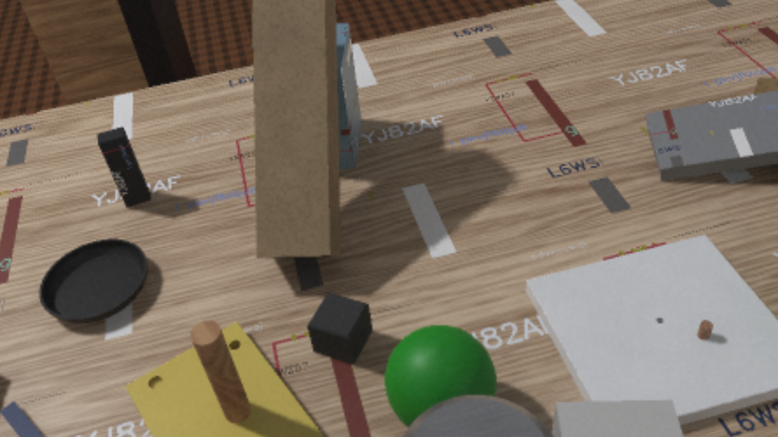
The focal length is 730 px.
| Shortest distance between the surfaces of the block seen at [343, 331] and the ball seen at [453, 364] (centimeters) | 3.0 |
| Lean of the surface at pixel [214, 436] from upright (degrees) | 90 |
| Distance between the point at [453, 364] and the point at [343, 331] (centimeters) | 7.9 |
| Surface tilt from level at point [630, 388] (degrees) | 0 |
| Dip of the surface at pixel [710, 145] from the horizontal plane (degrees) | 12 |
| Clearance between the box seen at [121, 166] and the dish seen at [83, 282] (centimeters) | 4.4 |
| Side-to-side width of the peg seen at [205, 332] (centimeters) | 1.5 |
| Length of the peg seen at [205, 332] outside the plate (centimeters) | 6.9 |
